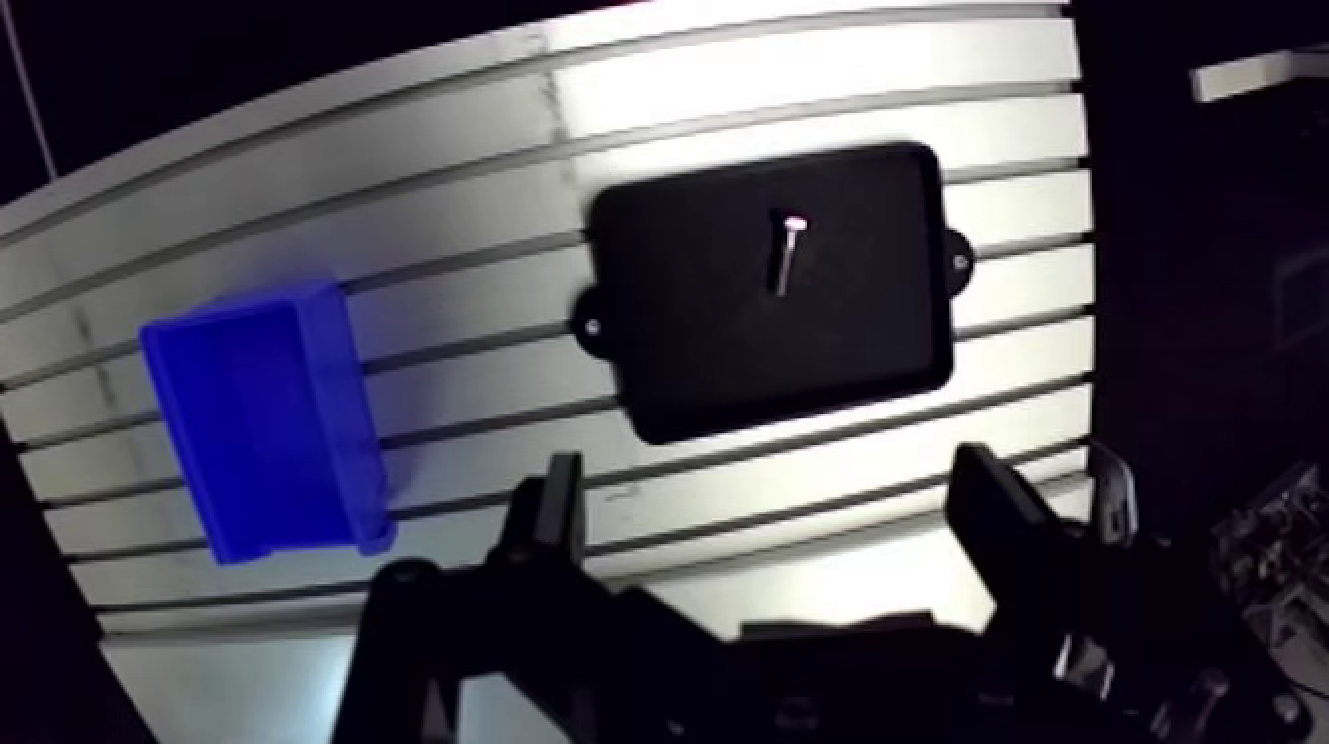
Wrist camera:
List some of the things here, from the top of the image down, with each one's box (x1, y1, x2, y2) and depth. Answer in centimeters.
black plastic tray: [574, 144, 973, 443], 42.8 cm
blue plastic bin: [140, 281, 396, 564], 43.7 cm

